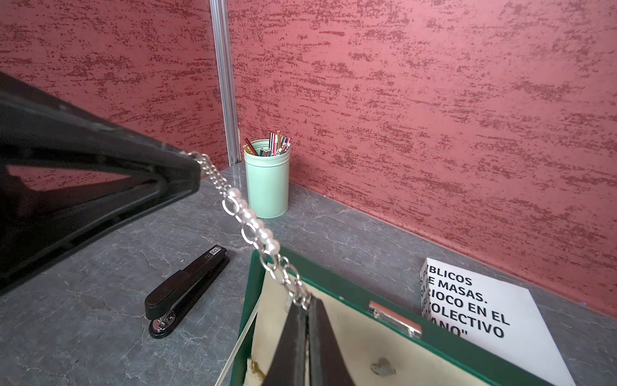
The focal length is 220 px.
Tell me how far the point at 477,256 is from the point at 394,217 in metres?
0.19

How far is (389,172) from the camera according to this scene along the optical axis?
1.753ft

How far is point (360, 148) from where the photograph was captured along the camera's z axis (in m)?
0.55

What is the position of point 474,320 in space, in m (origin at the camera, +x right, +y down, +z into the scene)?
(0.248, 0.180, 0.316)

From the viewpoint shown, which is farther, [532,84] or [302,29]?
[302,29]

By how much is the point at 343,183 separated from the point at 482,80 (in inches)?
13.96

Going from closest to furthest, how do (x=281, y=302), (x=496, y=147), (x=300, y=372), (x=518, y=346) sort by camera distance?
(x=300, y=372) → (x=281, y=302) → (x=518, y=346) → (x=496, y=147)

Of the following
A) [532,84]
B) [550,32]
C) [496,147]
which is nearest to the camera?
[550,32]

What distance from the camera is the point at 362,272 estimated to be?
1.404 ft

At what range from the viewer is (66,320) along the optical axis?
32.3 cm

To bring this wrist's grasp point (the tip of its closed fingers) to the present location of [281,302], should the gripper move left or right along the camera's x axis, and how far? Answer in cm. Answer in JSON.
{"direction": "left", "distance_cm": 2.2}

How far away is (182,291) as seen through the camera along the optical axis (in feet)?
1.07

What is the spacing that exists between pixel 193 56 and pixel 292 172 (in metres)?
0.42

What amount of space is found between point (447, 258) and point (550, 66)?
1.154ft

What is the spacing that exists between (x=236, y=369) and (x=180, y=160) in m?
0.21

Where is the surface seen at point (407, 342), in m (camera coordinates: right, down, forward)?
(0.071, 0.099, 0.150)

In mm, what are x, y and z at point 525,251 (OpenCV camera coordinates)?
(454, 119, 443)

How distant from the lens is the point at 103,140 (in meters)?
0.07

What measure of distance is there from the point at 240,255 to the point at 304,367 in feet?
1.34

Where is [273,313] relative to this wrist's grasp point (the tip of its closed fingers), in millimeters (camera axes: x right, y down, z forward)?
(-29, 57, 105)

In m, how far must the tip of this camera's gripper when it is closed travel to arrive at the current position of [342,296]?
0.06

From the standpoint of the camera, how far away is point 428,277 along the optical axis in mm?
377

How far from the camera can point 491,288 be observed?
1.182 ft

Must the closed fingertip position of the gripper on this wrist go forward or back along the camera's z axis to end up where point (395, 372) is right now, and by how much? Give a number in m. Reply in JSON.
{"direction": "forward", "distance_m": 0.060}

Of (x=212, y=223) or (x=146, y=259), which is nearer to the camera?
(x=146, y=259)

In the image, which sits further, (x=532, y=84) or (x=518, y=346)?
(x=532, y=84)

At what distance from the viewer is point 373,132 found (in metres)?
0.52
